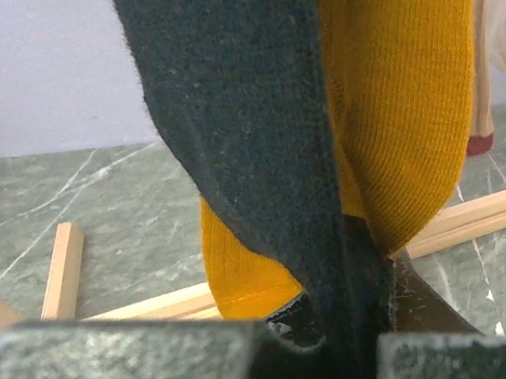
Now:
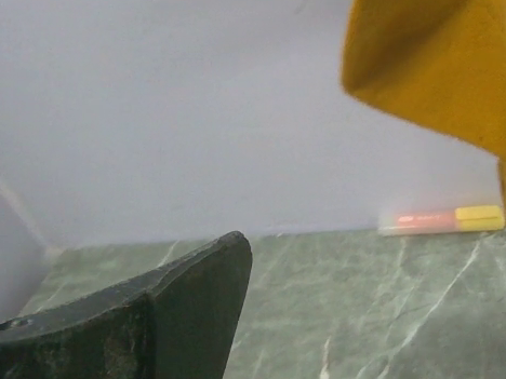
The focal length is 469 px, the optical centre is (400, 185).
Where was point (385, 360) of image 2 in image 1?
hidden
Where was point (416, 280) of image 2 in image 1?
hidden
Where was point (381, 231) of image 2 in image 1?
hidden
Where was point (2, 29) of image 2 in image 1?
out of view
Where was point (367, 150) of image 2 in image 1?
hidden
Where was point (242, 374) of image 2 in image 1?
[160, 237]
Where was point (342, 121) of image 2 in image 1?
hidden
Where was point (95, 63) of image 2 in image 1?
out of view
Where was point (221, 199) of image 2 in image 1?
[134, 107]
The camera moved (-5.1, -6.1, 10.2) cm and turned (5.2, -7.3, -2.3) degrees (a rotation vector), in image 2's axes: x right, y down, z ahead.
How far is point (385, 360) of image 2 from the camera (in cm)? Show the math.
Same point in image 1: hidden, so can't triangulate
Estimated depth ≈ 34.8 cm
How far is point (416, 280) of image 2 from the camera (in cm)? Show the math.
Same point in image 1: hidden, so can't triangulate
Estimated depth ≈ 40.1 cm
